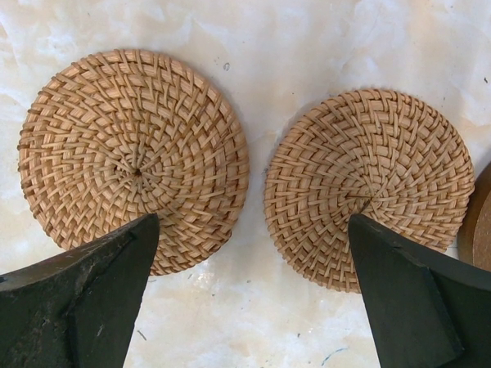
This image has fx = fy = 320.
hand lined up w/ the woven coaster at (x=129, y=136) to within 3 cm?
No.
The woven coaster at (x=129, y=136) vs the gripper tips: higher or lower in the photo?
Higher.
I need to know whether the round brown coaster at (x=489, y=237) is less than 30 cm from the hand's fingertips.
Yes.
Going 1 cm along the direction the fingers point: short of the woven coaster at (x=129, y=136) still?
Yes.
